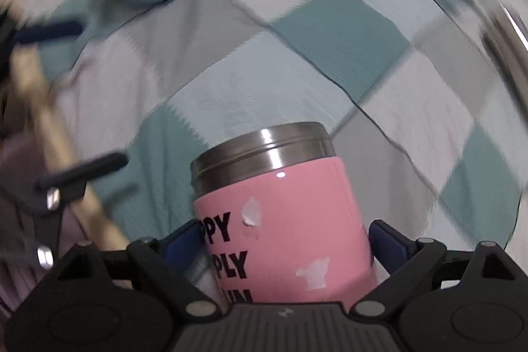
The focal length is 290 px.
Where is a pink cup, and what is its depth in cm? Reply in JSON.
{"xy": [286, 217], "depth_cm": 10.2}
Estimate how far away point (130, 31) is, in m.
0.200
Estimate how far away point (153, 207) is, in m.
0.167
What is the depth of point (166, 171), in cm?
17.2
